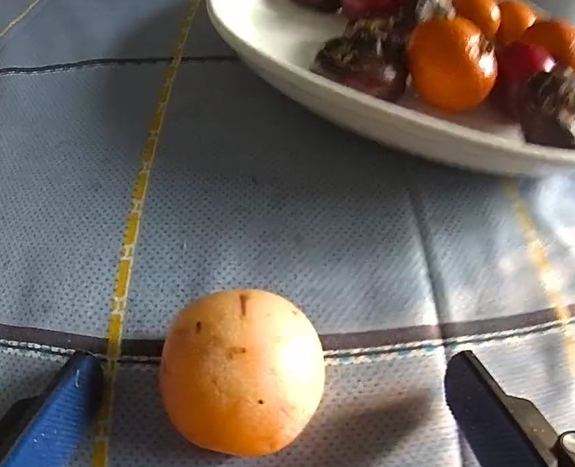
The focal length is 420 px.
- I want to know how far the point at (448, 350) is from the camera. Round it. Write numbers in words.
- Twelve centimetres.
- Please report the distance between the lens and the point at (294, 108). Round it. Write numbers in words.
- Nineteen centimetres.
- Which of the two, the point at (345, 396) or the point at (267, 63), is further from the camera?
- The point at (267, 63).
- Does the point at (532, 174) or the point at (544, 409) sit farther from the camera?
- The point at (532, 174).
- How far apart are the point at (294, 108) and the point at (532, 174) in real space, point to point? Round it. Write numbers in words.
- Eleven centimetres.
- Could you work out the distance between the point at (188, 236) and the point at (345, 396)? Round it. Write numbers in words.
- Eight centimetres.
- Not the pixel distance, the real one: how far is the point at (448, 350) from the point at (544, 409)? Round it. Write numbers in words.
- Four centimetres.
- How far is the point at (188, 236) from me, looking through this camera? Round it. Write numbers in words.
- Fourteen centimetres.
